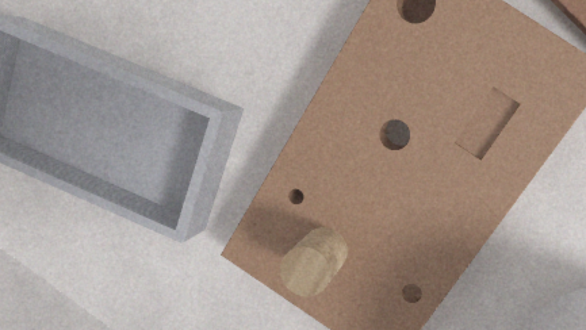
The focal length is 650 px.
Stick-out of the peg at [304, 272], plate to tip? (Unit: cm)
About 3.6 cm.
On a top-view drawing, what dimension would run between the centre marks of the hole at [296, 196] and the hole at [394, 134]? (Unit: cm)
About 5.6 cm.
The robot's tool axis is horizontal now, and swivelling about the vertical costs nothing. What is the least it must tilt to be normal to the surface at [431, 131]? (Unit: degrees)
About 90°.
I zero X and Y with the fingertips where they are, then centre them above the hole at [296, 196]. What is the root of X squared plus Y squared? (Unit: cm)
About 7.5 cm.
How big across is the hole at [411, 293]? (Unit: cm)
About 1.0 cm.
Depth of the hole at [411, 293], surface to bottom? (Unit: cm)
About 0.5 cm.
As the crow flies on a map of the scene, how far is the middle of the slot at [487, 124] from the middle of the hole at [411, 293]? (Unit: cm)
About 8.7 cm.
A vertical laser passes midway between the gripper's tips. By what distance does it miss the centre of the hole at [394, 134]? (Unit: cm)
About 4.6 cm.
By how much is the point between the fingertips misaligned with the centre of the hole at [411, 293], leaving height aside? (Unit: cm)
About 4.3 cm.
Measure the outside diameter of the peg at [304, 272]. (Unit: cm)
About 2.3 cm.
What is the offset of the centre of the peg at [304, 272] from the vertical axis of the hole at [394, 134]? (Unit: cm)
About 6.6 cm.
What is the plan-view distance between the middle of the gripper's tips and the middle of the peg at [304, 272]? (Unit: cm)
About 6.4 cm.
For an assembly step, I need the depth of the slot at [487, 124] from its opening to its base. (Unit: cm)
About 0.4 cm.
